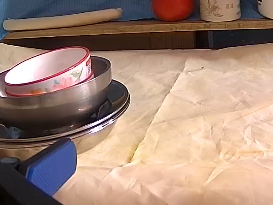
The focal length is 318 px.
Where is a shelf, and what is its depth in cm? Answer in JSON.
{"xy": [187, 25], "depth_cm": 49.5}
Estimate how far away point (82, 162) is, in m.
0.235
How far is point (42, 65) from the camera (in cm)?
29.8
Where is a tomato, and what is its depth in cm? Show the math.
Location: (173, 1)
Opposite edges: (152, 1), (195, 1)
Apparent size = 195 - 152 = 43 px
Actual size: about 7.1 cm
Distance from the camera = focal length * actual size / apparent size = 318 * 7.1 / 43 = 52.5 cm
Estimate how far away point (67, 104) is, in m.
0.243
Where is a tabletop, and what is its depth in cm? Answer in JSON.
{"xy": [259, 110], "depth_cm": 30.5}
